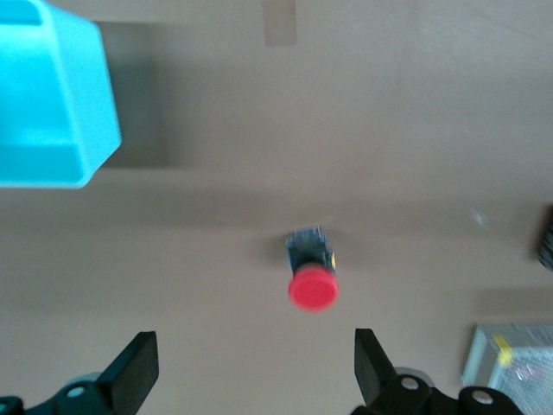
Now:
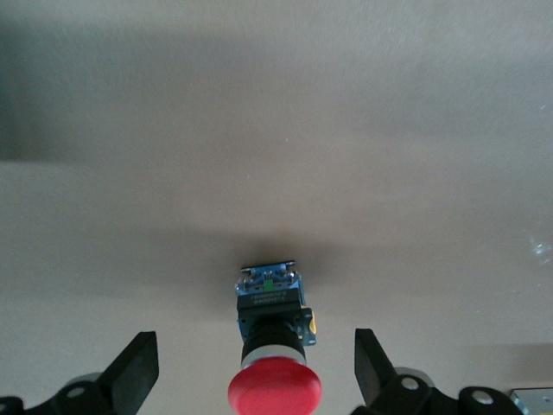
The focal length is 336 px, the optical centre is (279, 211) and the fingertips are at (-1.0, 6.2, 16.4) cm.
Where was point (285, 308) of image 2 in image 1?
[317, 249]
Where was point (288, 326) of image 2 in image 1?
[318, 258]
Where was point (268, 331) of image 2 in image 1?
[307, 259]
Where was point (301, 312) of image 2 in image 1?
[326, 252]
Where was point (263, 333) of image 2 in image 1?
[304, 260]
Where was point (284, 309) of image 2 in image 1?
[316, 250]
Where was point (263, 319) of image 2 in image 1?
[304, 256]
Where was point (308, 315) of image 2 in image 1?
[330, 255]
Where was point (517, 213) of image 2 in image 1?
[461, 194]
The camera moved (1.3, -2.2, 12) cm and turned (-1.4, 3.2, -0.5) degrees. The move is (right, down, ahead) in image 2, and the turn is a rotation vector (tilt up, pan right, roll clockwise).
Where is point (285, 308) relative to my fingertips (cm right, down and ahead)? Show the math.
Same point in image 1: (317, 249)
Lens distortion: small
Without the rotation = (317, 249) rotated by (1.4, -3.2, 0.5) degrees = (298, 241)
Shift in y = 241 − 308 = -67 px
Pixels from centre = 241 − 211 = 30 px
Depth = (focal length × move down − pixels from centre × move ahead) ÷ shift = (336 × (-2.2) − 30 × 12) ÷ (-67) = (-739.2 − 360) ÷ (-67) = -1099.2 ÷ (-67) = 16.4 cm
Right of the camera = (x − centre x) × depth ÷ focal length = (285 − 279) × 16.4 ÷ 336 = 0.3 cm
Down from the camera = (y − centre y) × depth ÷ focal length = (308 − 211) × 16.4 ÷ 336 = 4.7 cm
From the fingertips = (right, down, depth) − fingertips = (0.3, 4.7, 16.4) − (-1.0, 6.2, 16.4) = (1.3, -1.5, 0.0) cm
If I closed now, would that point be between the fingertips? maybe
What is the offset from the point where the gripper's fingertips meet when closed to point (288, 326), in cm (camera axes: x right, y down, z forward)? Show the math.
Same point in image 1: (318, 258)
Lens distortion: small
Without the rotation = (318, 258) rotated by (1.4, -3.2, 0.5) degrees = (299, 250)
Shift in y = 250 − 326 = -76 px
Pixels from centre = 250 − 211 = 39 px
Depth = (focal length × move down − pixels from centre × move ahead) ÷ shift = (336 × (-2.2) − 39 × 12) ÷ (-76) = (-739.2 − 468) ÷ (-76) = -1207.2 ÷ (-76) = 15.9 cm
Right of the camera = (x − centre x) × depth ÷ focal length = (288 − 279) × 15.9 ÷ 336 = 0.4 cm
Down from the camera = (y − centre y) × depth ÷ focal length = (326 − 211) × 15.9 ÷ 336 = 5.4 cm
From the fingertips = (right, down, depth) − fingertips = (0.4, 5.4, 15.9) − (-1.0, 6.2, 16.4) = (1.4, -0.8, -0.5) cm
If I closed now, would that point be between the fingertips? yes
